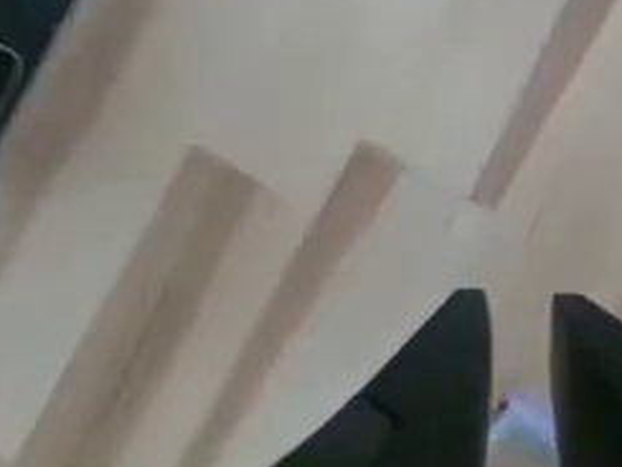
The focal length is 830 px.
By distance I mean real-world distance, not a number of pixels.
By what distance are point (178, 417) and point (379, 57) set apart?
121mm

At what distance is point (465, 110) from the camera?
231mm

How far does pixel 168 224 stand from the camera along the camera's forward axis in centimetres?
25.4

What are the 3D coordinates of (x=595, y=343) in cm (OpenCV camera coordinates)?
(3.0, 1.2, 8.5)

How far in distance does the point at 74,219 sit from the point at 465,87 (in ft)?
0.405

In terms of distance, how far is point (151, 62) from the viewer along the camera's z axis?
0.255 metres

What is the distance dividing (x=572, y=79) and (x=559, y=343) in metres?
0.146

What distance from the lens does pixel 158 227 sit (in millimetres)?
255

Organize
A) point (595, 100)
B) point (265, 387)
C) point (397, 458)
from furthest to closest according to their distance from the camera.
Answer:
1. point (265, 387)
2. point (595, 100)
3. point (397, 458)

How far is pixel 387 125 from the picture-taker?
23.7 cm

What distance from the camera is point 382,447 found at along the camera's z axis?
0.217 feet

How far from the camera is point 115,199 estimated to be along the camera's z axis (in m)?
0.258

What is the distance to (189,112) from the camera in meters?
0.252

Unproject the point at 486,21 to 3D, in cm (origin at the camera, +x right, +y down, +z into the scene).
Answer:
(5.0, -6.1, 22.9)

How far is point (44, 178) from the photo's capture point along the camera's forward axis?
0.866ft

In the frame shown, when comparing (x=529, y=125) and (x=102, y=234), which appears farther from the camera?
(x=102, y=234)

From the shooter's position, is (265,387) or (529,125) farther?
(265,387)

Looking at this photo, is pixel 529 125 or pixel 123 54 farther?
pixel 123 54

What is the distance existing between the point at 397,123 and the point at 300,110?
0.029 metres

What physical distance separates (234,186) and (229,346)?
0.047m

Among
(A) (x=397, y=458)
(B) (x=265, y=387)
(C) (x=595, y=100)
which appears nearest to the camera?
(A) (x=397, y=458)

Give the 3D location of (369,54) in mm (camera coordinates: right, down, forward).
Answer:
(17, -52, 238)

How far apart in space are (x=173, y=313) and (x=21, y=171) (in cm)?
6.5
